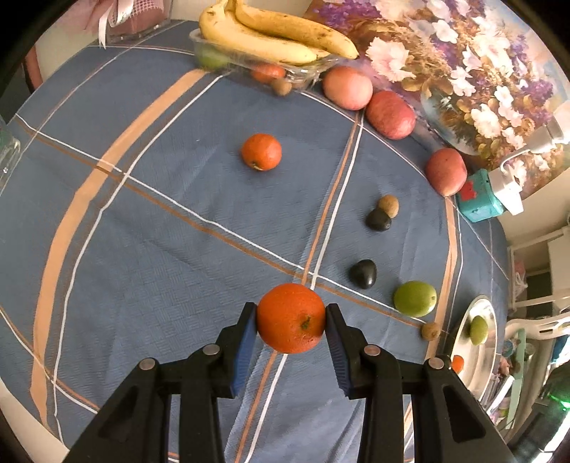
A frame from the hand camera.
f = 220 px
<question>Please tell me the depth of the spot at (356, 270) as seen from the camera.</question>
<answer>I'd say 196mm.</answer>
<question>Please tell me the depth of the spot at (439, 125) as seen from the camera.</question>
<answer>I'd say 272mm.</answer>
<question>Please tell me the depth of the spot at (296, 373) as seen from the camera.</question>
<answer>I'd say 168mm.</answer>
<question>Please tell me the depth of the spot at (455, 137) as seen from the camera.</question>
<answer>I'd say 275mm.</answer>
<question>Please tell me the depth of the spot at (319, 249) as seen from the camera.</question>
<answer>I'd say 201mm.</answer>
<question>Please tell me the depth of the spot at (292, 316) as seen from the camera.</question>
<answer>I'd say 102mm.</answer>
